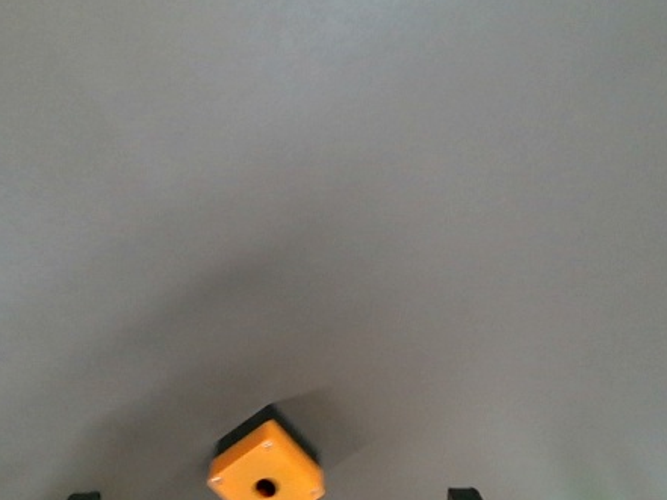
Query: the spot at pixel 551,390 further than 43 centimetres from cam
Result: Yes.
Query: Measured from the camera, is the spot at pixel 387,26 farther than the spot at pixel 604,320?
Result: No.
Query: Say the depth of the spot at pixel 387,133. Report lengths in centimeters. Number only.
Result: 50.0
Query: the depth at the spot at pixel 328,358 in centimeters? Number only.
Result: 55.3
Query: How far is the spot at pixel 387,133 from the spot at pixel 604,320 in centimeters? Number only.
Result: 27.4
